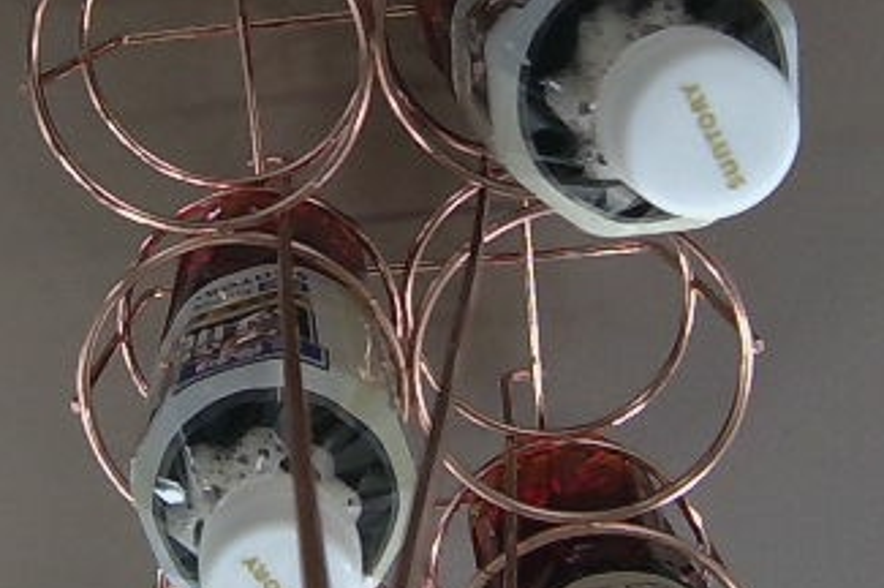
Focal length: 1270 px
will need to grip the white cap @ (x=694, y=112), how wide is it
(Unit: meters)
roughly 0.038 m
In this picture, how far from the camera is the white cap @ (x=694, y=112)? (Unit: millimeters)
Depth: 246 mm.
